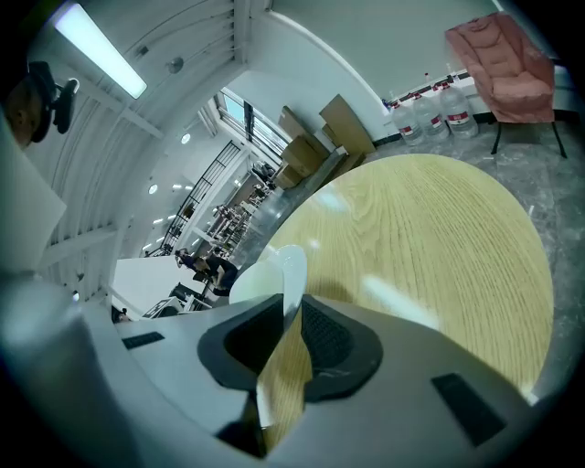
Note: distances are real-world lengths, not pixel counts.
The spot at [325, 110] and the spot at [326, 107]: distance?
It comes to 6 cm.
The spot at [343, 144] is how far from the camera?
Roughly 217 cm from the viewpoint.
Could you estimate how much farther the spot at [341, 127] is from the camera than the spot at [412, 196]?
It's 171 cm farther away.
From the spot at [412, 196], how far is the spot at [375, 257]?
Around 11 cm, point to point.
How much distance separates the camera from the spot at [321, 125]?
The camera is 216 cm from the spot at [321, 125].
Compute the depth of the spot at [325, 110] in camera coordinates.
About 176 cm from the camera.
